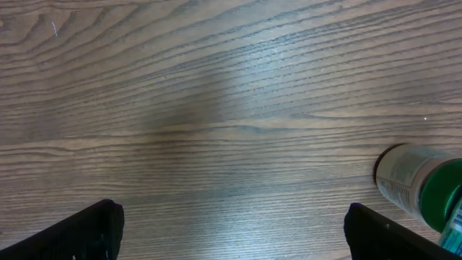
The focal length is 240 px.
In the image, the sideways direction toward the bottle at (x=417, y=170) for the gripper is right.
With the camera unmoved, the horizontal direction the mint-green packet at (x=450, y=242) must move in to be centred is left.
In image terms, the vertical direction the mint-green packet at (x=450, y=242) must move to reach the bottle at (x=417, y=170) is up.
